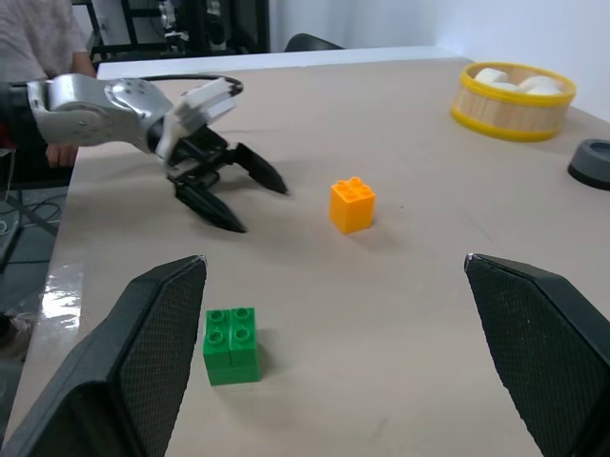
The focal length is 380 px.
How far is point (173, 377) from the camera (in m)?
0.08
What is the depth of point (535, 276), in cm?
7.4
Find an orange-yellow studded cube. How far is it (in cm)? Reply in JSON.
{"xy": [353, 199], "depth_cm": 33.5}
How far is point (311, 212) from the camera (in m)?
0.37
